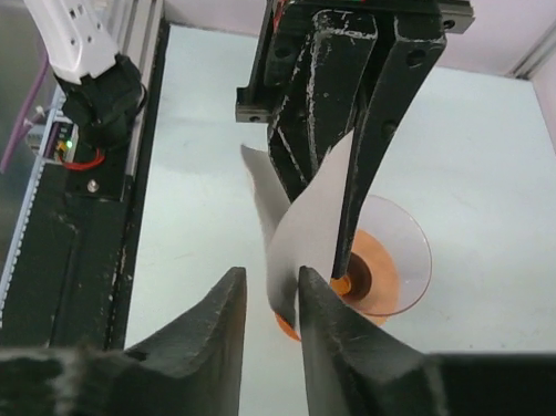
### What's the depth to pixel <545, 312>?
about 0.625 meters

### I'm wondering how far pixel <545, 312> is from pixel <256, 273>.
about 0.429 meters

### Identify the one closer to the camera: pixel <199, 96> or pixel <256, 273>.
pixel <256, 273>

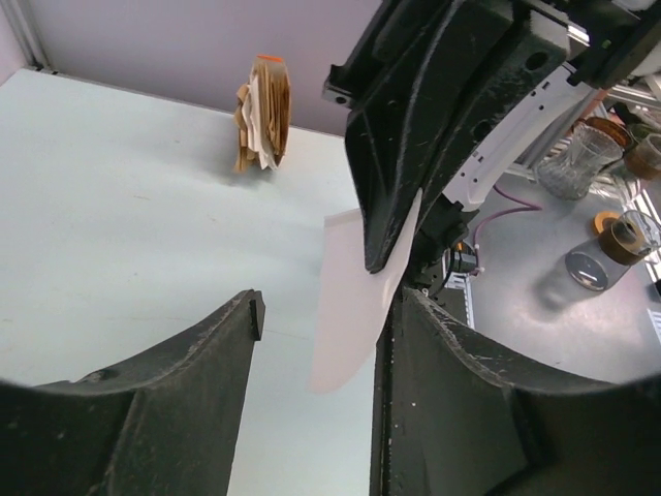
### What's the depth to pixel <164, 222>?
about 0.615 meters

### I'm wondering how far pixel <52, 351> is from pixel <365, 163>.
about 0.472 meters

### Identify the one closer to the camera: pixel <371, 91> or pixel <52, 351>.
pixel <371, 91>

